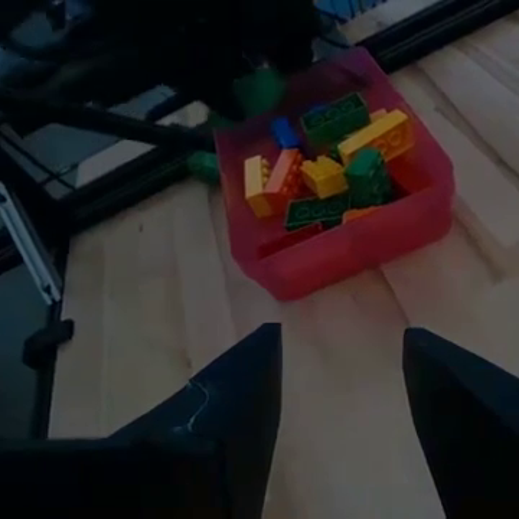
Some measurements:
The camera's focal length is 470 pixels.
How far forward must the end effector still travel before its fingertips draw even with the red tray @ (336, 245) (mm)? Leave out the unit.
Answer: 259
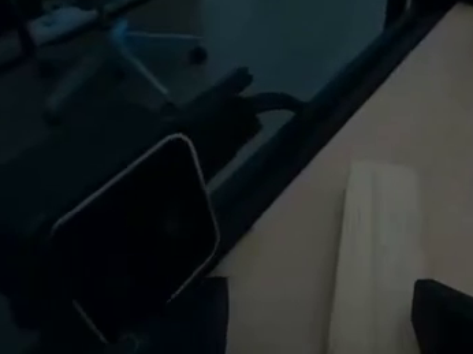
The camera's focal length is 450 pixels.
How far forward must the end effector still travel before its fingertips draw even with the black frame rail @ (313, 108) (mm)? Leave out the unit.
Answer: 100
